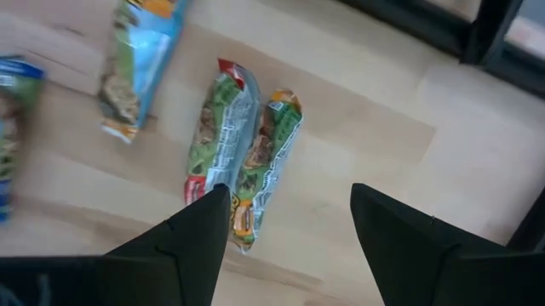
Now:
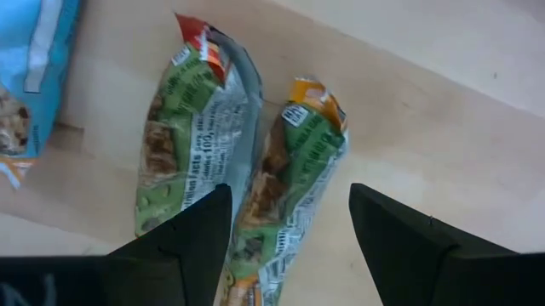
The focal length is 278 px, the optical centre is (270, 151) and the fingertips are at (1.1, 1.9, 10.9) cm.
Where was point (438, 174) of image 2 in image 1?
[358, 149]
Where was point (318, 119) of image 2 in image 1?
[289, 106]
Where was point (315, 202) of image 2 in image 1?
[286, 154]
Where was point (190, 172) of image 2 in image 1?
[220, 138]
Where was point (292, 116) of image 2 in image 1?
[275, 105]
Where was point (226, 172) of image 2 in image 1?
[238, 142]
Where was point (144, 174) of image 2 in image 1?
[197, 137]
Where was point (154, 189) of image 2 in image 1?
[201, 146]
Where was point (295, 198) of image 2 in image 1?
[275, 150]
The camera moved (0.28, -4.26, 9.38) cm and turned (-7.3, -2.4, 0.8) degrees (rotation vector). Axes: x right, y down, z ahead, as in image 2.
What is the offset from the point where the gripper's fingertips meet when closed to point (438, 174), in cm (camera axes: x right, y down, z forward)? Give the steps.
In image 1: (358, 149)
Lens distortion: small
Corrected for the turn = (358, 149) rotated by (7.3, 2.4, -0.8) degrees = (372, 112)
Disparity in x = 372 - 438 = -66 px
Pixels from centre = 372 - 270 = 102 px
Depth = (focal length * move right - pixels from centre * move ahead) / disparity = (278 * 0.28 - 102 * 9.38) / (-66) = (77.84 - 956.76) / (-66) = -878.92 / (-66) = 13.3 cm
Right of the camera = (x - centre x) * depth / focal length = (438 - 270) * 13.3 / 278 = 8.0 cm
Down from the camera = (y - centre y) * depth / focal length = (174 - 151) * 13.3 / 278 = 1.1 cm
Offset = (right, down, depth) - fingertips = (8.0, 1.1, 13.3) - (1.1, 1.9, 10.9) = (6.9, -0.8, 2.4) cm
Between the fingers? no
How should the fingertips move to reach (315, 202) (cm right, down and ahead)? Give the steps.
In image 1: (286, 154)
Lens distortion: small
Corrected for the turn = (286, 154) rotated by (7.3, 2.4, -0.8) degrees = (298, 118)
Disparity in y = 118 - 202 = -84 px
Pixels from centre = 118 - 151 = -33 px
Depth = (focal length * move down - pixels from centre * move ahead) / disparity = (278 * (-4.26) - (-33) * 9.38) / (-84) = (-1184.28 - (-309.54)) / (-84) = -874.74 / (-84) = 10.4 cm
Right of the camera = (x - centre x) * depth / focal length = (315 - 270) * 10.4 / 278 = 1.7 cm
Down from the camera = (y - centre y) * depth / focal length = (202 - 151) * 10.4 / 278 = 1.9 cm
Offset = (right, down, depth) - fingertips = (1.7, 1.9, 10.4) - (1.1, 1.9, 10.9) = (0.6, 0.0, -0.5) cm
Between the fingers? yes
